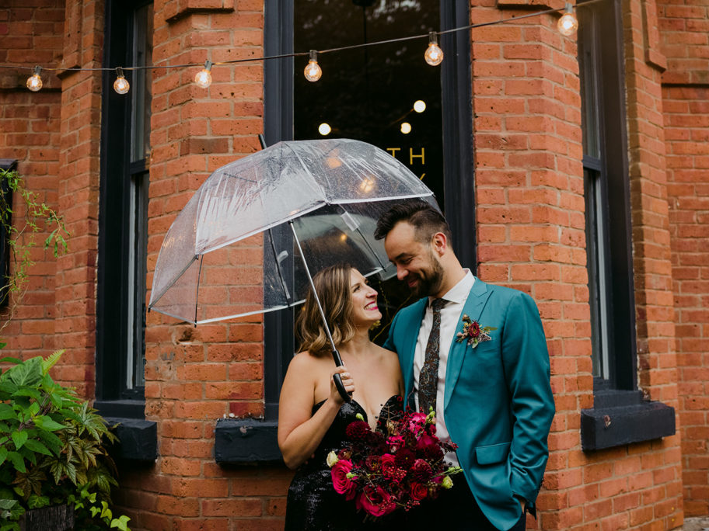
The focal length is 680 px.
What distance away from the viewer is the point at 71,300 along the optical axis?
4711 mm

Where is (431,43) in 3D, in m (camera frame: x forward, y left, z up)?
(3.59, -0.40, 1.17)

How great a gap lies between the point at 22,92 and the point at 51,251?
4.23 feet

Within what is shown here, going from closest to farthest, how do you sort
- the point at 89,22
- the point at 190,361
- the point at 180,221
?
the point at 180,221 → the point at 190,361 → the point at 89,22

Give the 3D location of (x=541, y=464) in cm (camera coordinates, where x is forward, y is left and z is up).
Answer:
(260, -72, -76)

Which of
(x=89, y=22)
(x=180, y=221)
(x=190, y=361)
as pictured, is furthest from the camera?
(x=89, y=22)

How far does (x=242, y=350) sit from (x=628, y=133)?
305 centimetres

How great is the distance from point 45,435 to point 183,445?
0.76m

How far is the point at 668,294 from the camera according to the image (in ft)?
15.7

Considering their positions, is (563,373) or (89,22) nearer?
(563,373)

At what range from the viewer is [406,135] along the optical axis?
4.79 metres

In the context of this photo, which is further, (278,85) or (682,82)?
(682,82)

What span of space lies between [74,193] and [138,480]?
6.67 ft

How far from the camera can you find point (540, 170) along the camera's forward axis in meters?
3.99

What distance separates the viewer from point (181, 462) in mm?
3856

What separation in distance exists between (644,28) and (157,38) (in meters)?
3.38

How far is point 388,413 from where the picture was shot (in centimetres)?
287

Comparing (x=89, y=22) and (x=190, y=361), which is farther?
(x=89, y=22)

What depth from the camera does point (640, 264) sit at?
15.2ft

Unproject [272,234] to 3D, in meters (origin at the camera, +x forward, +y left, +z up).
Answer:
(3.32, 0.40, 0.15)

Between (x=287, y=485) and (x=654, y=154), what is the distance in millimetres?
3387

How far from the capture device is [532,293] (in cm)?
389

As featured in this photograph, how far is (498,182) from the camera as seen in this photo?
3.97 meters
